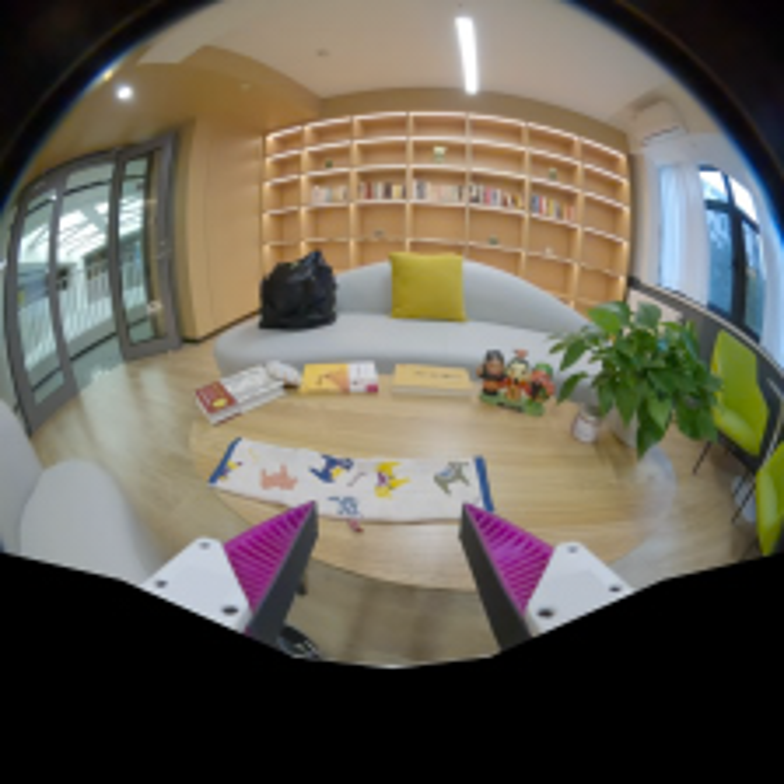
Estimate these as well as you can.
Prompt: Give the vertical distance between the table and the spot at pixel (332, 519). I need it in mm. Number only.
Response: 0

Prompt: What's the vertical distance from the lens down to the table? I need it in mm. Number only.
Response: 379

